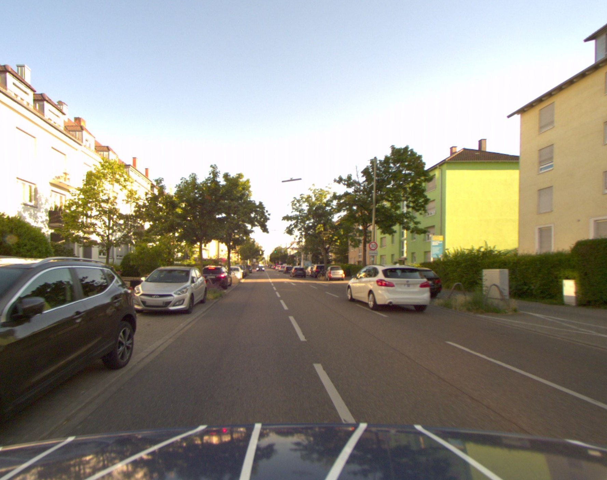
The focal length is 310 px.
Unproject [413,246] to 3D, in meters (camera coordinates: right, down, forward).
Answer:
(12.85, 0.98, 40.49)

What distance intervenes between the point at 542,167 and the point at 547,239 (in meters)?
4.83

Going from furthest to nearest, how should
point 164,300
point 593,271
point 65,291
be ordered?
point 593,271
point 164,300
point 65,291

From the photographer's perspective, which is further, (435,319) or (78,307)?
(435,319)

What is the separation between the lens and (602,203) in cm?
1987

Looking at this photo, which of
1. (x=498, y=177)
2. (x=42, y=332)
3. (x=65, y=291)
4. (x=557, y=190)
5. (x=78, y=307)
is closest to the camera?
(x=42, y=332)

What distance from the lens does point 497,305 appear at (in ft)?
37.1

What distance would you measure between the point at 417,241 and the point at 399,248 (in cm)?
504

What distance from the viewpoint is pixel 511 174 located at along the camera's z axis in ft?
115

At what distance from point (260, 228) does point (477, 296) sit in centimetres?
2058

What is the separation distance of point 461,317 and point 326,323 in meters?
4.93

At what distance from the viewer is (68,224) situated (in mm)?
17150

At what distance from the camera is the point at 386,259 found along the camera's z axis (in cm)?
4836

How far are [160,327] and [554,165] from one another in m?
25.6

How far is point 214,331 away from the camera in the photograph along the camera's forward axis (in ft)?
24.5

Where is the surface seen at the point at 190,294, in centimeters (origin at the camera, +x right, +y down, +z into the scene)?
(-361, 171, 920)

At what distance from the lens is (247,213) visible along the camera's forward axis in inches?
1011

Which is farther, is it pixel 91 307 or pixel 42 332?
pixel 91 307

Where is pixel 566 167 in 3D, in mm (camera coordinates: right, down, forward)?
(15634, -4256, 22139)

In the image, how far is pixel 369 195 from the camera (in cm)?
2335

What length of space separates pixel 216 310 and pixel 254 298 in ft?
14.7

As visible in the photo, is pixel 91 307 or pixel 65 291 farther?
pixel 91 307

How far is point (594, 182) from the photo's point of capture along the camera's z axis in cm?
2042
